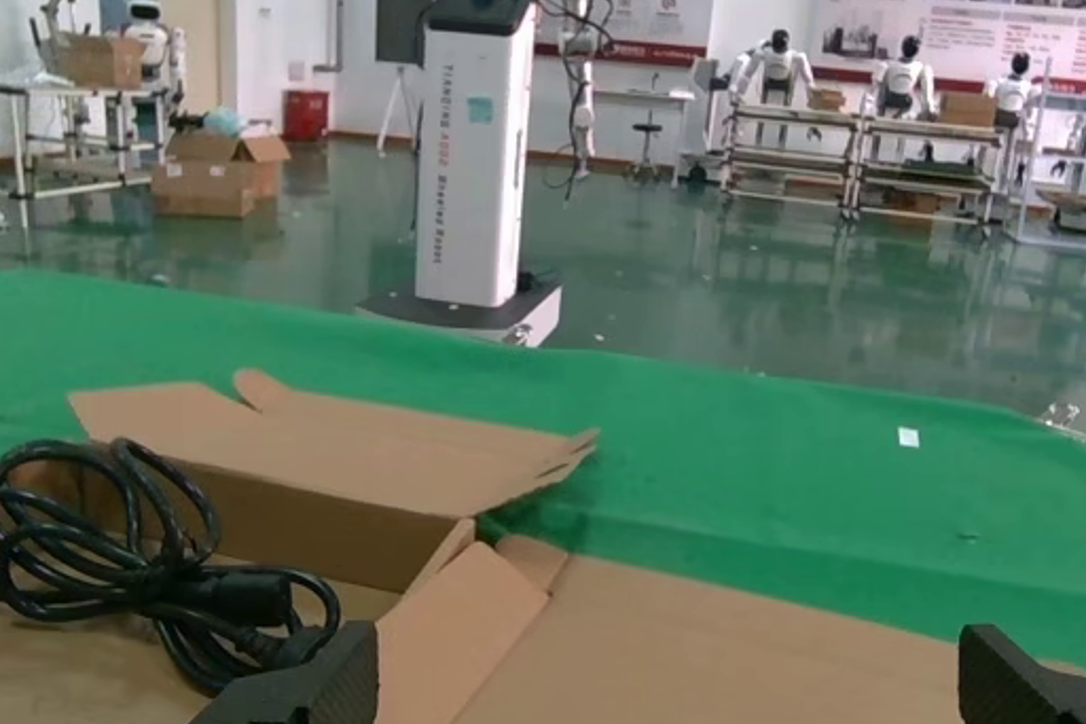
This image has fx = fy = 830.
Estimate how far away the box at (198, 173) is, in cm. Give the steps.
True size ~ 69.7 cm
Opposite edges: (155, 172), (278, 177)
Size in pixels = sqrt((278 - 155)**2 + (177 - 172)**2) = 123 px
Distance = focal length * true size / size in pixels = 830 * 69.7 / 123 = 470.3 cm
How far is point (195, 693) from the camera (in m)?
0.37
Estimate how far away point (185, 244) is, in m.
4.08
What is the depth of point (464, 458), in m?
0.58
